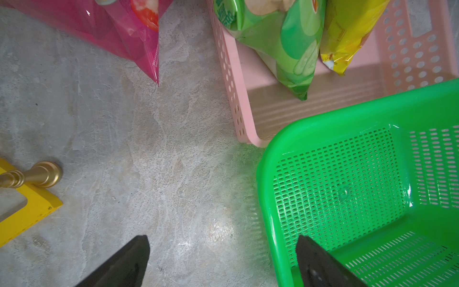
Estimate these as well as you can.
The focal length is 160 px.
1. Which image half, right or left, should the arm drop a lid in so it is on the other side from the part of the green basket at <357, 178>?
Left.
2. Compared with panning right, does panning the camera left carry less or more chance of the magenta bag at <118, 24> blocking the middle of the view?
More.
